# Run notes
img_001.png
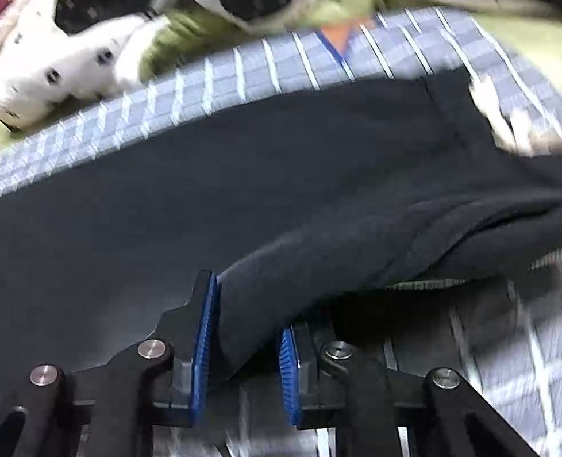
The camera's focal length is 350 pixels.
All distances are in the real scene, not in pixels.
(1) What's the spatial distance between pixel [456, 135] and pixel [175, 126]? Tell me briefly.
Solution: The distance of pixel [456, 135] from pixel [175, 126] is about 11.4 in.
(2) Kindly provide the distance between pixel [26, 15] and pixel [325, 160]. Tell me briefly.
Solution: The Euclidean distance from pixel [26, 15] to pixel [325, 160] measures 22.9 in.
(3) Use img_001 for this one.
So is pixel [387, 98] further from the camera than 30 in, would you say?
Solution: nope
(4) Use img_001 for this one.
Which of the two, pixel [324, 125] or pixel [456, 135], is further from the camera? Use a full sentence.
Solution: Ranking pixel [324, 125] and pixel [456, 135] by depth, the farther comes out as pixel [324, 125].
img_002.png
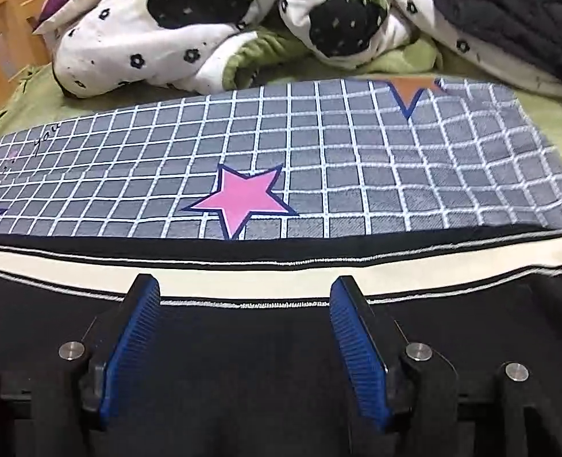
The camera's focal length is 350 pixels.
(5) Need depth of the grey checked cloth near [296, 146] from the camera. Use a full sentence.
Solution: The grey checked cloth near [296, 146] is at a depth of 17.3 in.
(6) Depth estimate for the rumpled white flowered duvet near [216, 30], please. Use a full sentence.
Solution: Judging by eye, the rumpled white flowered duvet near [216, 30] is 19.6 in from the camera.
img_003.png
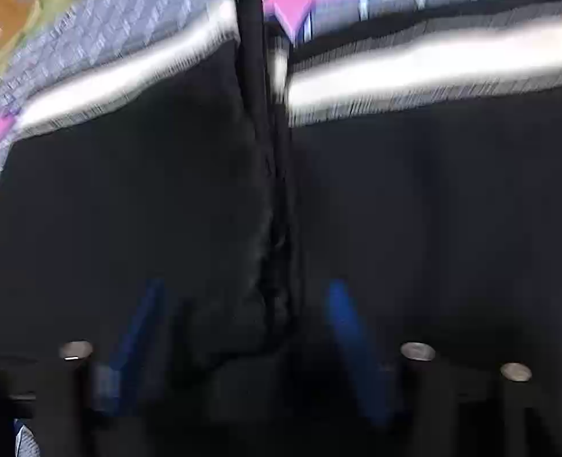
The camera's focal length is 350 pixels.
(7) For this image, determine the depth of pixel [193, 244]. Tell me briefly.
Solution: The camera's distance to pixel [193, 244] comes out to 6.2 in.
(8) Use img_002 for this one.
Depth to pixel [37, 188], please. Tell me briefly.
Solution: From the lens, pixel [37, 188] is about 17.6 in away.
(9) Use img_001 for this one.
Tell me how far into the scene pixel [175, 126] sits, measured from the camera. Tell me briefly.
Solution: The depth of pixel [175, 126] is 14.7 in.
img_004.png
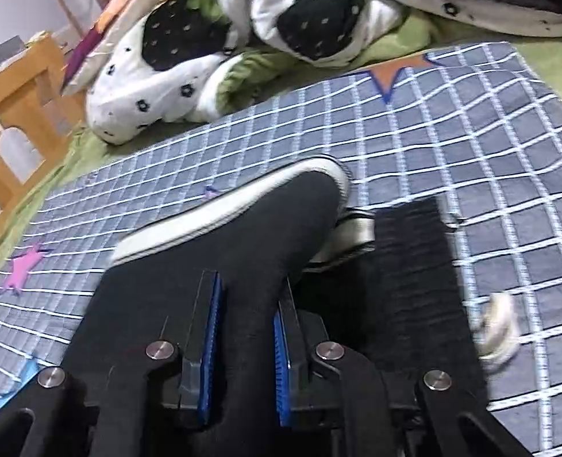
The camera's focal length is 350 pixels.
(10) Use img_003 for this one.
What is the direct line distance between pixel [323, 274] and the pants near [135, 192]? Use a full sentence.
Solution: Pixel [323, 274] and the pants near [135, 192] sit about 4.5 in from each other.
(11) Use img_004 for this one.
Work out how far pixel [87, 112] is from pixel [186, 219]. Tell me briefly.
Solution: Going straight from pixel [87, 112] to pixel [186, 219] covers 22.7 in.
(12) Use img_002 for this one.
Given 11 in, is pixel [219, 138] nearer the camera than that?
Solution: nope
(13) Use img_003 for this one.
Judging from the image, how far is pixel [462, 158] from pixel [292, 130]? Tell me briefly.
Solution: Pixel [462, 158] and pixel [292, 130] are 3.3 in apart.
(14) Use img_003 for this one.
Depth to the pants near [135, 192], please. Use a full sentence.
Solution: The camera is separated from the pants near [135, 192] by 7.3 in.
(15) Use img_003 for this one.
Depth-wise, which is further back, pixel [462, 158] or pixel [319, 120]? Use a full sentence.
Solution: From the camera's viewpoint, the farther of pixel [462, 158] and pixel [319, 120] is pixel [319, 120].
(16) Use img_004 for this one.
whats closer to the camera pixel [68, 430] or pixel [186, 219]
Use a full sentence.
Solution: When pixel [68, 430] and pixel [186, 219] are compared by distance to the camera, the closer is pixel [68, 430].
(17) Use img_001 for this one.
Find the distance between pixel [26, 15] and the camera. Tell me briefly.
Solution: The depth at pixel [26, 15] is 16.2 in.
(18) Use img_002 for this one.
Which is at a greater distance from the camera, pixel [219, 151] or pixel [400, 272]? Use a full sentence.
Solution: Measured from the camera, the farther of pixel [219, 151] and pixel [400, 272] is pixel [219, 151].
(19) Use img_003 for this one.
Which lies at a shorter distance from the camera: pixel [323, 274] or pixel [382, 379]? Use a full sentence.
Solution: Between pixel [323, 274] and pixel [382, 379], the lens is nearest to pixel [382, 379].
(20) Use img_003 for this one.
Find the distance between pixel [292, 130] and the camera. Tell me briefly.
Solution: Along the camera's viewing axis, pixel [292, 130] is 6.8 in out.
